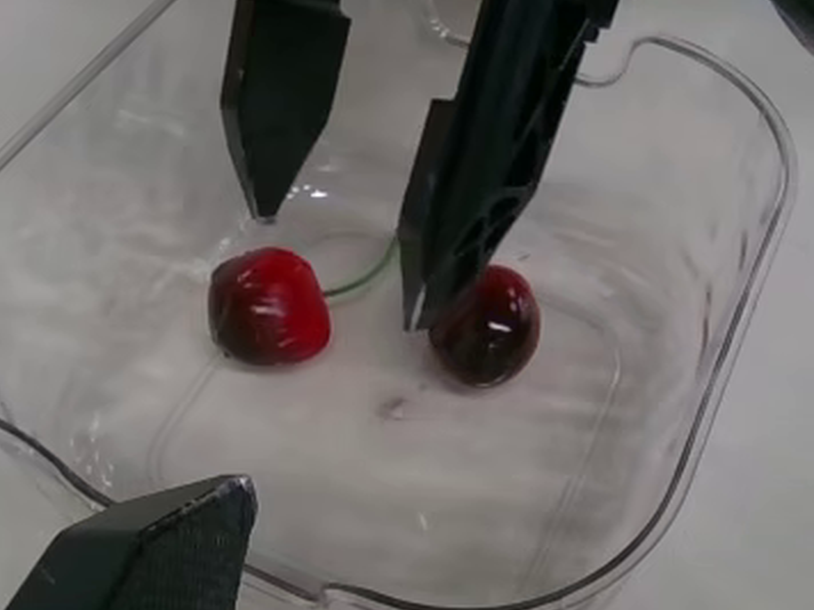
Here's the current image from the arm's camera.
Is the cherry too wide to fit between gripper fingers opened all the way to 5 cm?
Nope.
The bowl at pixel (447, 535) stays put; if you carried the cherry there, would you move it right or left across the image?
right
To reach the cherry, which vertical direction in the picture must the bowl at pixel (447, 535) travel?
up
